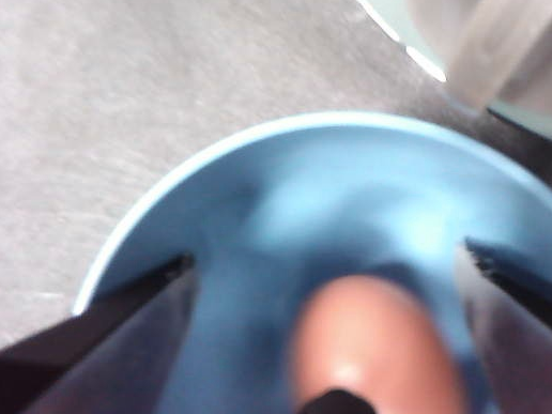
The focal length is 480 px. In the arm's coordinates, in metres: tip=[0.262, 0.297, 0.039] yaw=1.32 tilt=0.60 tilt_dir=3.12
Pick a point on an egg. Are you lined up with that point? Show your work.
Egg: at (366, 340)
Where the gripper would land if lowered vertically: (337, 266)
Error right in the picture ≈ 0.011 m
Error up in the picture ≈ -0.018 m
Picture right, in the arm's axes = (cos(yaw), sin(yaw)) = (cos(1.32), sin(1.32)) = (0.248, 0.969)
Picture up, in the arm's axes = (-sin(yaw), cos(yaw)) = (-0.969, 0.248)
Move = error right × picture right + error up × picture up = 0.011 × (0.248, 0.969) + (-0.018) × (-0.969, 0.248) = (0.020, 0.006) m
Target = tip + move = (0.262, 0.297) + (0.020, 0.006) = (0.282, 0.303) m
Distance to move = √(0.020² + 0.006²) = 0.021 m
Lined up (within 0.02 m)? 0.021 ≥ 0.02, so no
